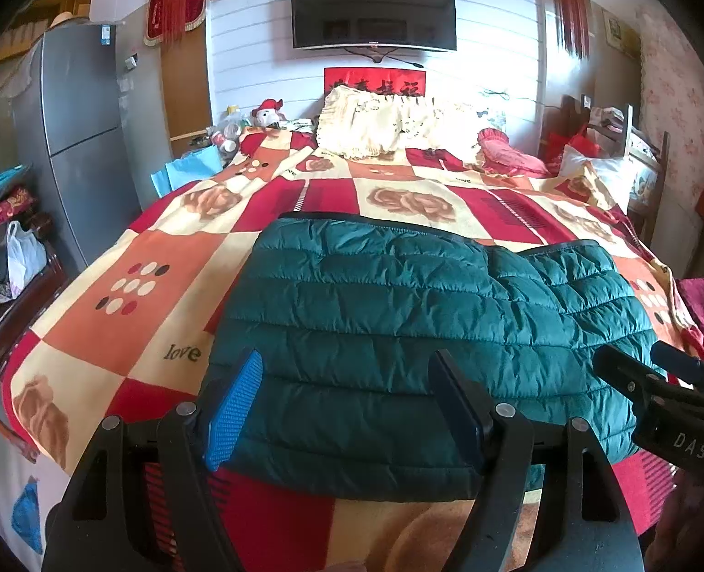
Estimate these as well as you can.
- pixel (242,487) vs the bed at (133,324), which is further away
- The bed at (133,324) sits farther back.
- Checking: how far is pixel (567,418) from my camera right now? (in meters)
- I'd say 0.139m.
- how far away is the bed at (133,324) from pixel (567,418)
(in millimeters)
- About 491mm.
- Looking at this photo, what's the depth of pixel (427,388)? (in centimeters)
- Roughly 16.1cm from the viewpoint.
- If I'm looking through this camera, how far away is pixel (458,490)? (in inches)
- Roughly 5.4in from the viewpoint.
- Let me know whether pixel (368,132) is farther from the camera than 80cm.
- yep
